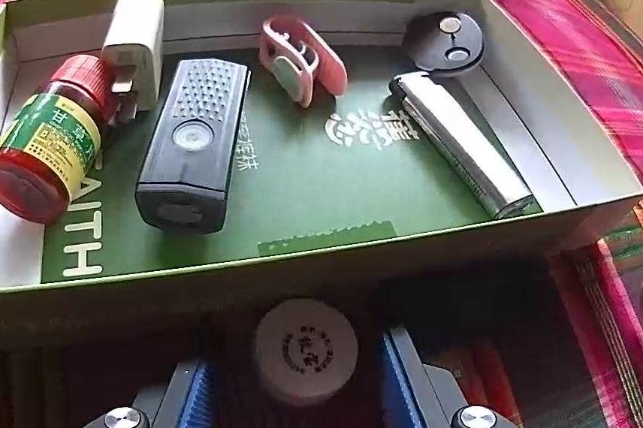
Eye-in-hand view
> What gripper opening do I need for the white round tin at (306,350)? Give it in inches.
1.1 in
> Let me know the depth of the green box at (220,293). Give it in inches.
4.4 in
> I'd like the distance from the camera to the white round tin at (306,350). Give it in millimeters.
111 mm
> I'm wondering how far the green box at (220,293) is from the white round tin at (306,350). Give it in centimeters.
2.5 cm
